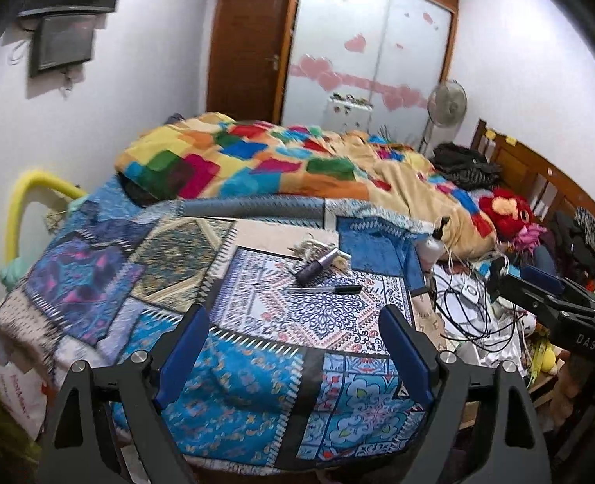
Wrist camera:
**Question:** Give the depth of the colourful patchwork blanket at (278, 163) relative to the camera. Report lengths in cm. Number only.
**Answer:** 69.2

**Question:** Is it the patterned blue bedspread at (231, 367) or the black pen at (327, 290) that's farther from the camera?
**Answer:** black pen

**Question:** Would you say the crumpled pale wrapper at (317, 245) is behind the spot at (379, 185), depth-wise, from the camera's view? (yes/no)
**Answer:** No

